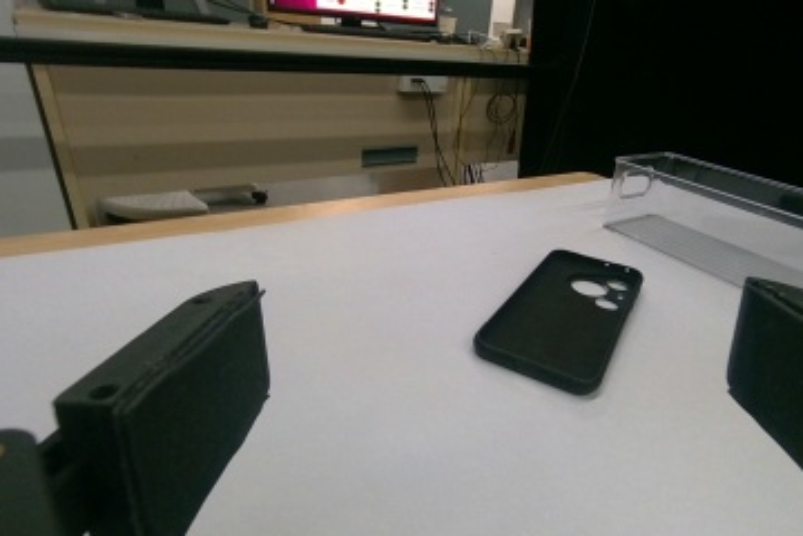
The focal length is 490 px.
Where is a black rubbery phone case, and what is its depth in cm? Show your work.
Location: (549, 336)
Opposite edges: (511, 294), (617, 337)
Span in pixels = sqrt((617 - 511)^2 + (337 - 294)^2) = 114 px
Real span: about 7.8 cm
Distance from the camera = focal length * real span / span in pixels = 490 * 7.8 / 114 = 33.5 cm
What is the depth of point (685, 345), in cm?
32.4
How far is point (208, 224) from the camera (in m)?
0.48
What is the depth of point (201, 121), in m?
1.31
